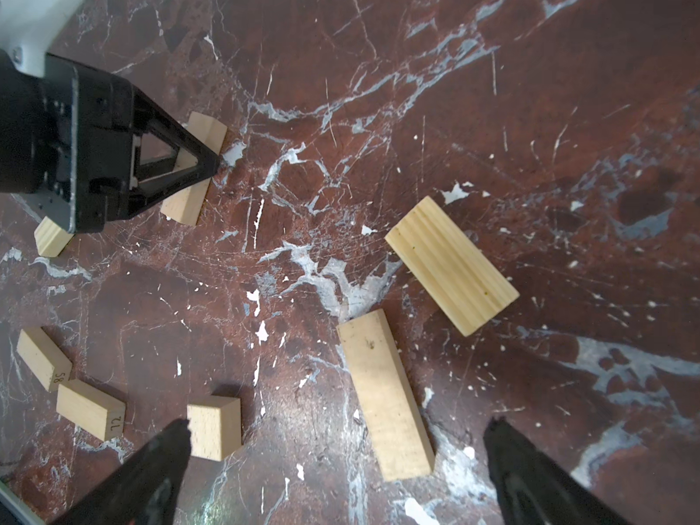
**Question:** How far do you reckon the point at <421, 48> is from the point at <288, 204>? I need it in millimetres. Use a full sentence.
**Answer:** The real-world distance between the point at <421, 48> and the point at <288, 204> is approximately 116 millimetres.

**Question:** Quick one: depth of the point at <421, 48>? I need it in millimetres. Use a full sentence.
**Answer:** From the look of it, the point at <421, 48> is 170 millimetres from the camera.

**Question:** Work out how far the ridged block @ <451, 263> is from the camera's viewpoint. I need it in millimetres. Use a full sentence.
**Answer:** The photo places the ridged block @ <451, 263> at a depth of 143 millimetres.

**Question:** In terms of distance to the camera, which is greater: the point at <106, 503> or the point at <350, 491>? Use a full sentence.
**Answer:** Depth comparison of the point at <106, 503> and the point at <350, 491>: the farther is the point at <350, 491>.

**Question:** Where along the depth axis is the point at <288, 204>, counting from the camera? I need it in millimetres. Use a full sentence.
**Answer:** Looking through the camera, the point at <288, 204> is about 196 millimetres away.

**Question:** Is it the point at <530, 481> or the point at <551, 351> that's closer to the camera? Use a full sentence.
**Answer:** Comparing how far the point at <530, 481> and the point at <551, 351> are from the camera, the nearer is the point at <530, 481>.

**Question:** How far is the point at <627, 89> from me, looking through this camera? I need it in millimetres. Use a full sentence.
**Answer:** In camera coordinates, the point at <627, 89> has a depth of 136 millimetres.

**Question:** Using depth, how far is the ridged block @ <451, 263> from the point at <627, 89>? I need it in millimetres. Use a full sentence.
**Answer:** The distance separating the ridged block @ <451, 263> and the point at <627, 89> is roughly 102 millimetres.

